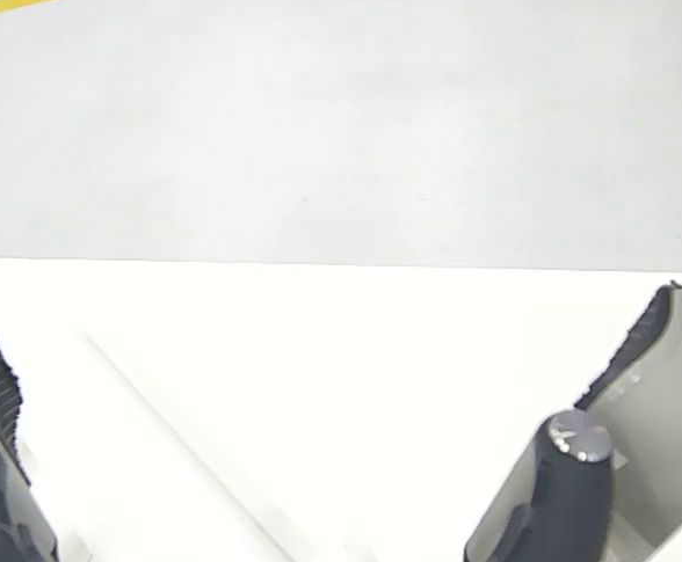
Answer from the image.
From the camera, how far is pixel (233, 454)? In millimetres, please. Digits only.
352
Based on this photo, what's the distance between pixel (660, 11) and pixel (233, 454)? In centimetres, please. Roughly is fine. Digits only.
144
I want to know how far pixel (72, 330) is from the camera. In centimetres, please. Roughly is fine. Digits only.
40
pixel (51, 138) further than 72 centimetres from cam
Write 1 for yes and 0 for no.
1
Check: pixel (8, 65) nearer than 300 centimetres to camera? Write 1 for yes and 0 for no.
1
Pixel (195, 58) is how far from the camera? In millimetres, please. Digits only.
1594
